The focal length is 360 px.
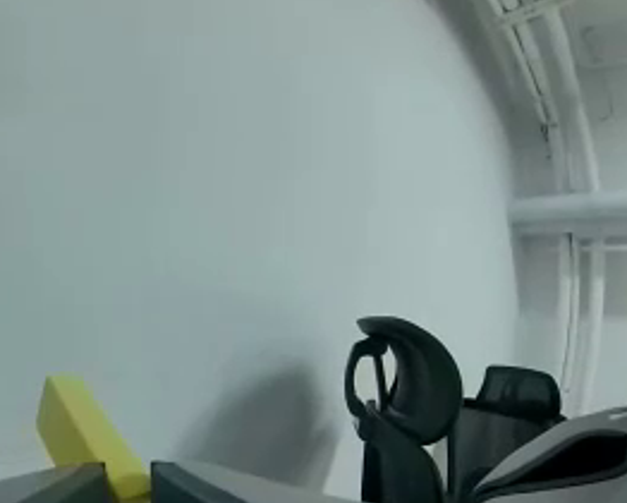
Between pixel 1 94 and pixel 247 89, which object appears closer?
pixel 1 94

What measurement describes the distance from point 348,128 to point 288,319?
527 millimetres

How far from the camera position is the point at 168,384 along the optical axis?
0.51 m

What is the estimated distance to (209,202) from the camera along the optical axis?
60.0cm

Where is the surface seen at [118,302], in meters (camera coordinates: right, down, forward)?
(-0.268, 0.073, 0.454)

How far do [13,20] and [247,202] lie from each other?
1.620 feet

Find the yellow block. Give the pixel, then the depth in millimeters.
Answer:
(87, 434), 97 millimeters

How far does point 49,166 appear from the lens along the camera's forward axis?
15.10 inches

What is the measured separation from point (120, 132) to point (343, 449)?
0.89 meters

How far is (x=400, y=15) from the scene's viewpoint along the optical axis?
1455 millimetres

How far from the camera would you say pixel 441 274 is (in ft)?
4.66

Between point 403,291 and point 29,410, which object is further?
point 403,291

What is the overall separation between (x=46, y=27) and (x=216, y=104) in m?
0.32

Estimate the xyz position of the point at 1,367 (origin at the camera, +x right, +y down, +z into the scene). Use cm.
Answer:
(-37.0, 14.7, 31.3)

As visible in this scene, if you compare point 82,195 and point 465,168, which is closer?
point 82,195

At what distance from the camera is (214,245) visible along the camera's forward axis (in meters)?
0.60

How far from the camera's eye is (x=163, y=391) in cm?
50.6

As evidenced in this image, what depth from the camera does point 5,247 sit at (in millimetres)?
331
